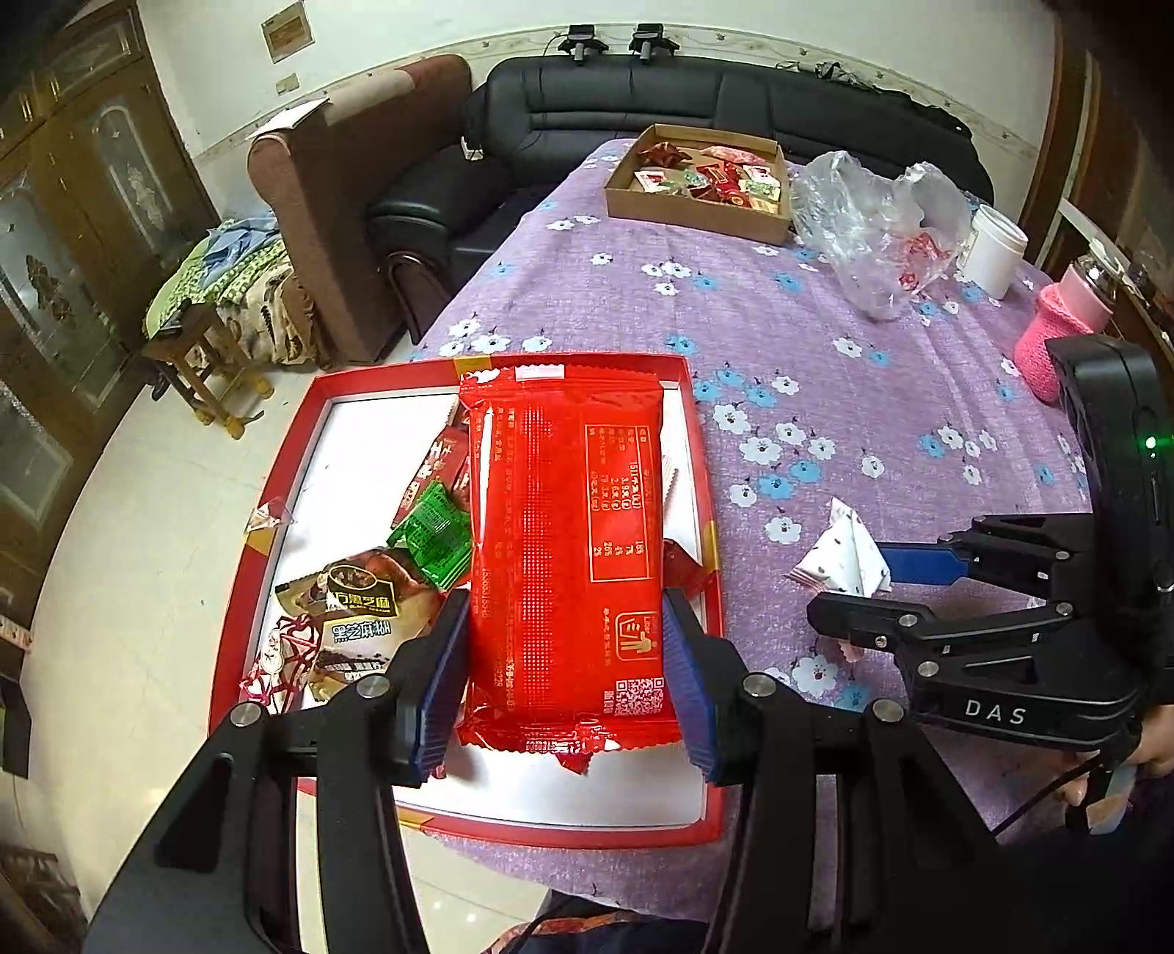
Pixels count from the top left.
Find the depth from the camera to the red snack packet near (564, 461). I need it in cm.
~12.1 centimetres.
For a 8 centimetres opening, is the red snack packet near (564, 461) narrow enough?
Yes.
